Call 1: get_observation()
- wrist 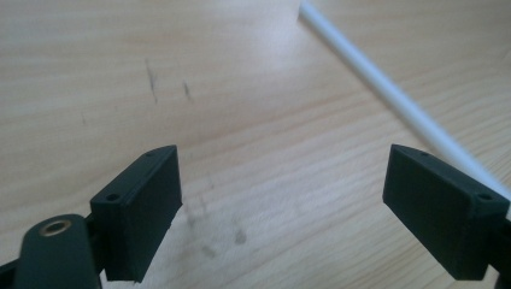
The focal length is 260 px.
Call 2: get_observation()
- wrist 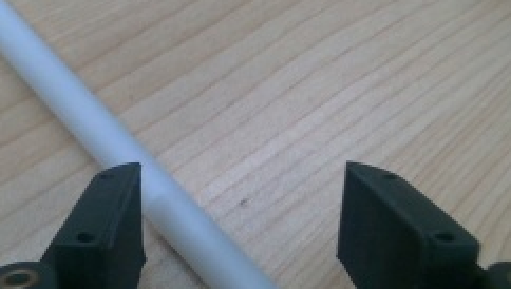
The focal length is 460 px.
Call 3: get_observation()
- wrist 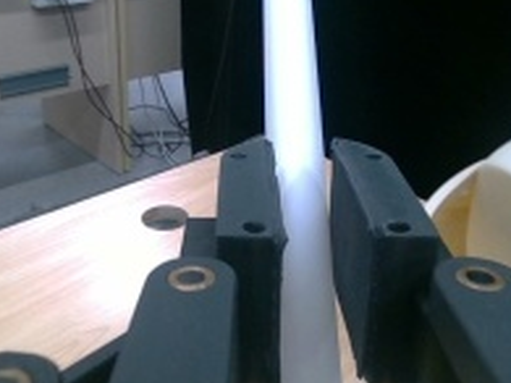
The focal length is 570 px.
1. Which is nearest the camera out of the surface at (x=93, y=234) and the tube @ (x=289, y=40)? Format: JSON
{"estimate": "tube @ (x=289, y=40)"}
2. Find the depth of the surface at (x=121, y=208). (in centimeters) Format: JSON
{"estimate_cm": 61.2}
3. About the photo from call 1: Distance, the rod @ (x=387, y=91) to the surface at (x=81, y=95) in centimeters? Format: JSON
{"estimate_cm": 21.6}
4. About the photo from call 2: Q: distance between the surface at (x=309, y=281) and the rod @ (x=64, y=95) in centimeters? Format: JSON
{"estimate_cm": 8.6}
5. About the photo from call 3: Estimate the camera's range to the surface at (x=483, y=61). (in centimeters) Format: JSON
{"estimate_cm": 113.3}
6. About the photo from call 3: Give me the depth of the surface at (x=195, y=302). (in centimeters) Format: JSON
{"estimate_cm": 6.7}
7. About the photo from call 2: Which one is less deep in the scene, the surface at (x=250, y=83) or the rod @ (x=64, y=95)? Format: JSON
{"estimate": "rod @ (x=64, y=95)"}
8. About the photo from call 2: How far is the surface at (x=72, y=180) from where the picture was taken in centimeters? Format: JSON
{"estimate_cm": 12.5}
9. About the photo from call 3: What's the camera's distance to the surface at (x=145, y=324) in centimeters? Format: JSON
{"estimate_cm": 6.3}
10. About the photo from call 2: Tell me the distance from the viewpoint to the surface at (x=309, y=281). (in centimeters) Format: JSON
{"estimate_cm": 12.3}
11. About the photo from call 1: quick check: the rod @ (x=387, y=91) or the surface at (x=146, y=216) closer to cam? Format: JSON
{"estimate": "surface at (x=146, y=216)"}
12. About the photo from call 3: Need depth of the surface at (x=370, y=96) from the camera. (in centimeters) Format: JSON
{"estimate_cm": 140.8}
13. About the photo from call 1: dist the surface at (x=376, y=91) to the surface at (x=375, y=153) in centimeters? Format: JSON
{"estimate_cm": 5.8}
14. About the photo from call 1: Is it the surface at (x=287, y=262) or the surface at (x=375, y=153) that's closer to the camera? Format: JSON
{"estimate": "surface at (x=287, y=262)"}
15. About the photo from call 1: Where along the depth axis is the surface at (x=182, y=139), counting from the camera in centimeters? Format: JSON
{"estimate_cm": 15.9}
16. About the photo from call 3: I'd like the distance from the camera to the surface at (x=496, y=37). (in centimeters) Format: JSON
{"estimate_cm": 109.3}
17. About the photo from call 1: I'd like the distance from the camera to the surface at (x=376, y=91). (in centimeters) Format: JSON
{"estimate_cm": 20.2}
